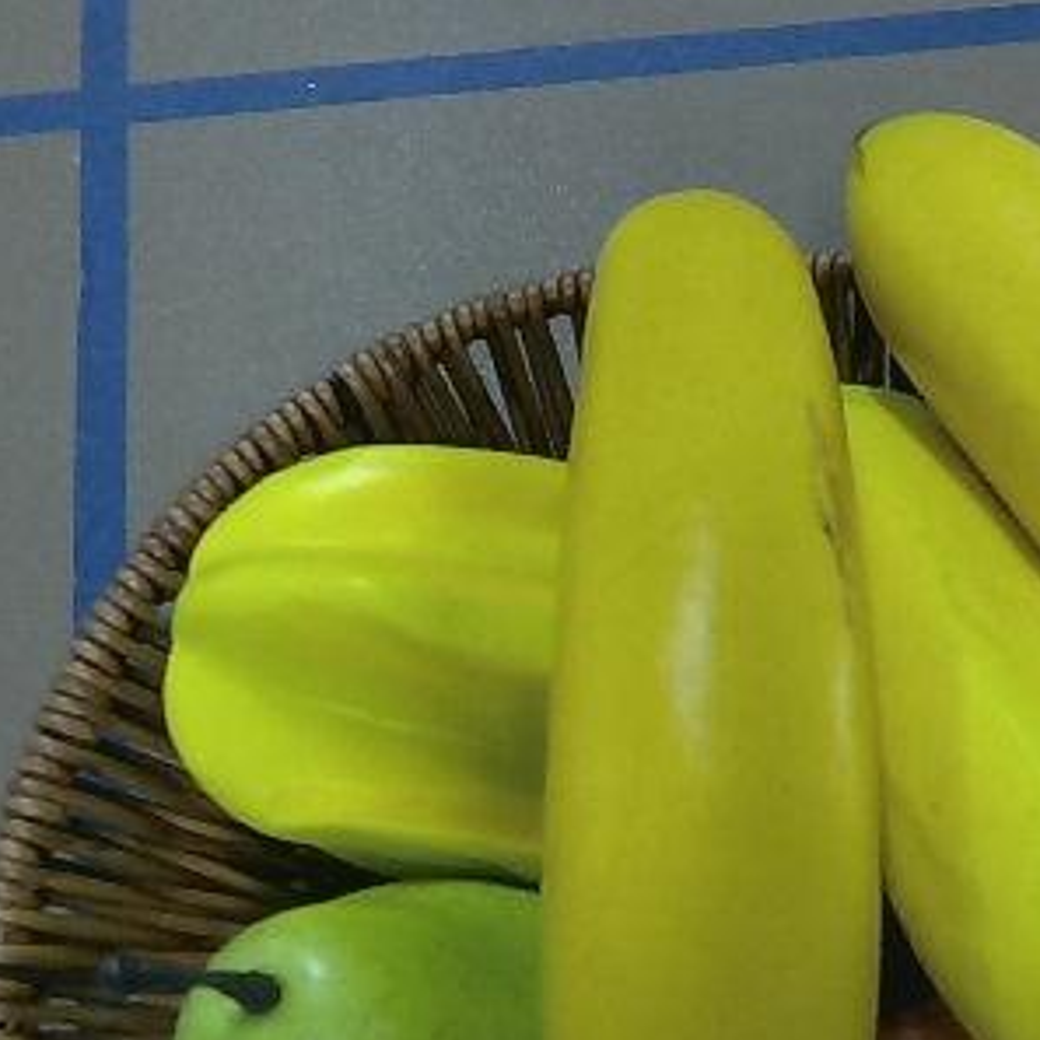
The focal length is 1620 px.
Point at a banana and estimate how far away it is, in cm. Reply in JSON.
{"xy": [705, 877], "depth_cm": 17.0}
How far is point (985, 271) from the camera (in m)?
0.228
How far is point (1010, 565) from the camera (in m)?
0.220
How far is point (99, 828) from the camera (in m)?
0.257
